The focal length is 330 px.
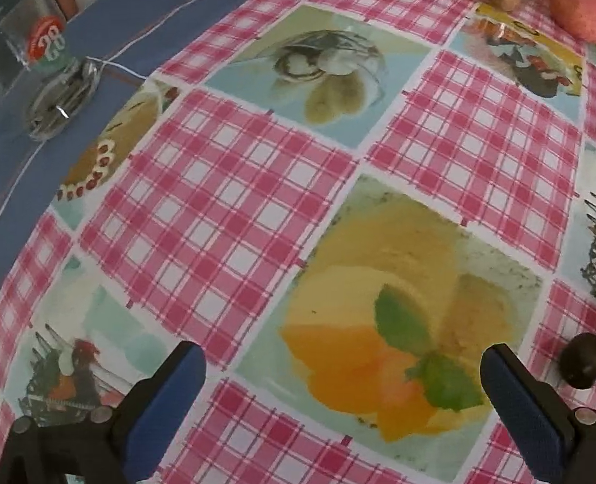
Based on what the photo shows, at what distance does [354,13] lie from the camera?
0.21 m

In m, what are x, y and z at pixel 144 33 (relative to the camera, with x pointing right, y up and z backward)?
(-0.146, 0.187, -0.235)

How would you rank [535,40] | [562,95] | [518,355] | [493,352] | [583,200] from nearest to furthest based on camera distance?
[493,352]
[518,355]
[583,200]
[562,95]
[535,40]

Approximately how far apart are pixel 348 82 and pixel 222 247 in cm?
12.6

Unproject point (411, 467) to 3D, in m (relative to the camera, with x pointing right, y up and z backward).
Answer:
(0.048, -0.101, -0.117)

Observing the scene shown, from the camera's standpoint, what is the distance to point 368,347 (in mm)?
138

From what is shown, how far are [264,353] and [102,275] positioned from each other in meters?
0.10

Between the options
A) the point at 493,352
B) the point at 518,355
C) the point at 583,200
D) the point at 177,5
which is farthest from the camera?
the point at 177,5

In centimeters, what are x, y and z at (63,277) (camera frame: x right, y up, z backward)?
(-14.4, -2.0, -16.3)

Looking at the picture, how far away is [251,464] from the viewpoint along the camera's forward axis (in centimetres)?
12.4

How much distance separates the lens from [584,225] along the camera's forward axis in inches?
5.70

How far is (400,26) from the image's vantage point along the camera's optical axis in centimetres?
20.5

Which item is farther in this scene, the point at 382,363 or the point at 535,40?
the point at 535,40

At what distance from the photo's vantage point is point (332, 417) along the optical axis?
0.13 m

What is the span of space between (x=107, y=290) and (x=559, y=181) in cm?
27.3

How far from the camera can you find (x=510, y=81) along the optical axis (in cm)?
18.2

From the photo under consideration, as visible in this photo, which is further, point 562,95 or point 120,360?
point 562,95

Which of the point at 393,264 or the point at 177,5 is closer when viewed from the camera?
the point at 393,264

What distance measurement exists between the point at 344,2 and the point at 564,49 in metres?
0.21

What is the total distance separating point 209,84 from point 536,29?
0.30 metres

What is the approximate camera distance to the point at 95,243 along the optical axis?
168 mm

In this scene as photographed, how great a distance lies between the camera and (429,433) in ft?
0.40

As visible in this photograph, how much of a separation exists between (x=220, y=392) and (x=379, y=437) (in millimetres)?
74
